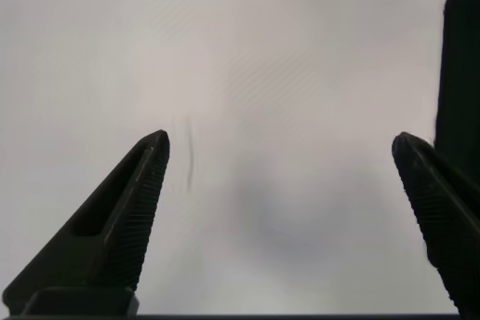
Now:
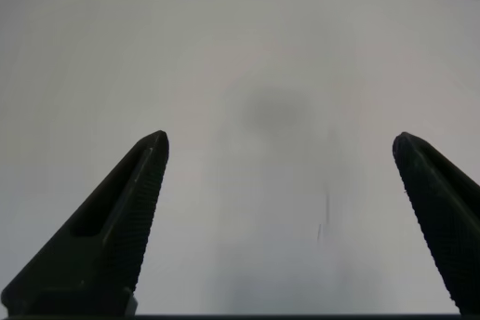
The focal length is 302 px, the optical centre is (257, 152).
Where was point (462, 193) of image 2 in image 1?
on the gripper
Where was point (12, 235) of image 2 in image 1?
out of view
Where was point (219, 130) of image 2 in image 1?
[50, 67]
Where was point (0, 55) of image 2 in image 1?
out of view
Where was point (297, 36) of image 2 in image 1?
out of view
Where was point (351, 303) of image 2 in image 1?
[222, 259]
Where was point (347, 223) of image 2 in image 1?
[220, 174]
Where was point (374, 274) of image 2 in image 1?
[251, 228]
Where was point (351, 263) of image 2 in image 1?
[223, 218]
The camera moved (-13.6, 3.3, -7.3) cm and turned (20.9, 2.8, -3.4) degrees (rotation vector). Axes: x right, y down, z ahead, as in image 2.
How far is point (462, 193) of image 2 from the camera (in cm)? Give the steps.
In image 1: it moves with the camera, so can't triangulate
Depth ≈ 8.5 cm
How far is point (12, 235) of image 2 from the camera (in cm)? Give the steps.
In image 1: out of view, so can't triangulate
Depth ≈ 26.2 cm
